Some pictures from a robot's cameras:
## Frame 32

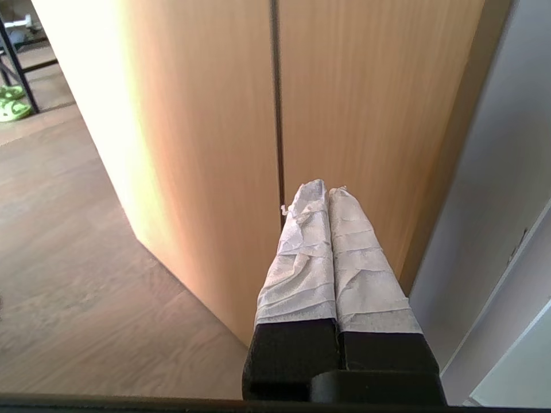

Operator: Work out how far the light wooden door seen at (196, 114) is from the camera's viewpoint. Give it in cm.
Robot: 47.0
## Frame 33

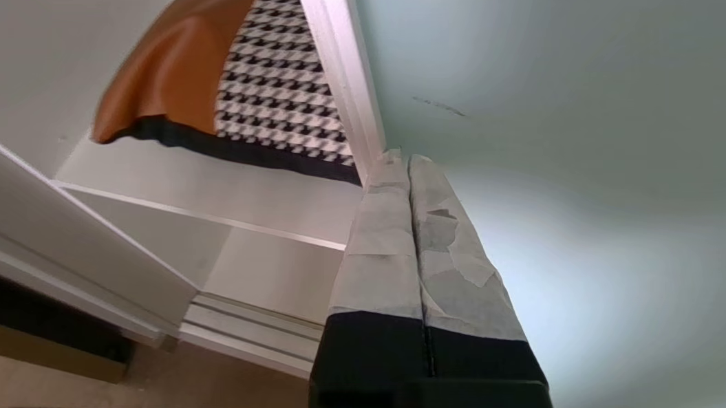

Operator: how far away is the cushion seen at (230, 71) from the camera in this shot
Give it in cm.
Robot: 46.4
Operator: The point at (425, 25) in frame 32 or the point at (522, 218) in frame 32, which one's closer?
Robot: point at (425, 25) in frame 32
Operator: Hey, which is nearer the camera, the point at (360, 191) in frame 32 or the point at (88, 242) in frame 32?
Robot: point at (360, 191) in frame 32
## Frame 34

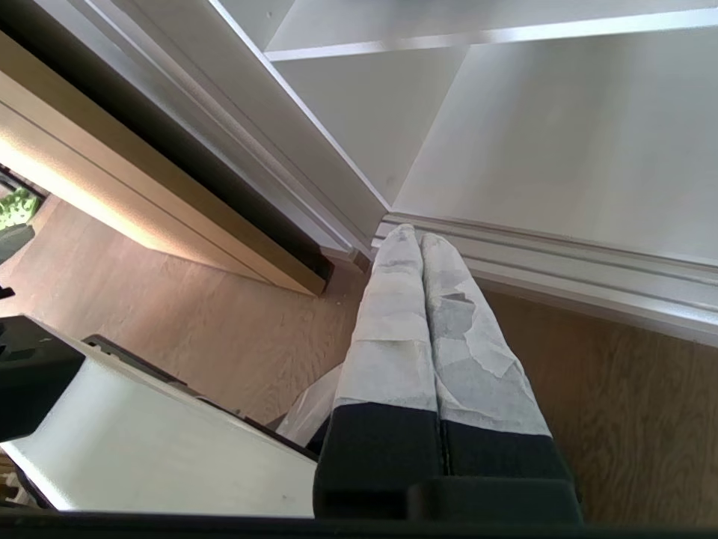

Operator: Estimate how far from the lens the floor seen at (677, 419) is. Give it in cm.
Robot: 72.2
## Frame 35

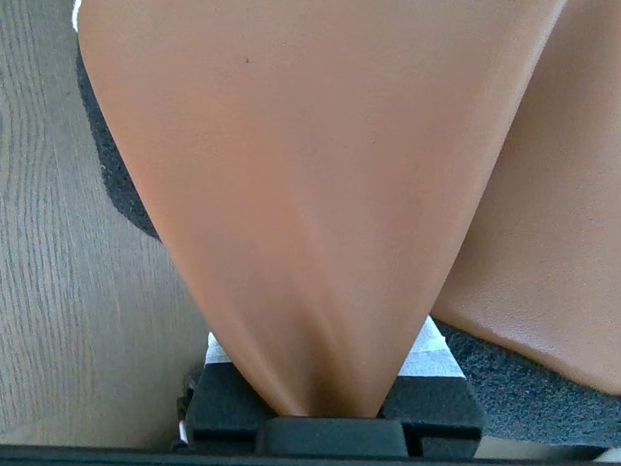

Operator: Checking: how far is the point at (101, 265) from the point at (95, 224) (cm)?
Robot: 4.7
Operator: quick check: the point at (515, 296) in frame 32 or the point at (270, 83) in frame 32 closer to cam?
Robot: point at (270, 83) in frame 32
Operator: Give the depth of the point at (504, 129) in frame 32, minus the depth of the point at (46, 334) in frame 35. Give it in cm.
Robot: -11.8
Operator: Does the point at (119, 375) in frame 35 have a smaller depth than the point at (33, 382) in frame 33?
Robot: yes
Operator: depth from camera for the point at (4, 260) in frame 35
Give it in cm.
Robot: 39.5
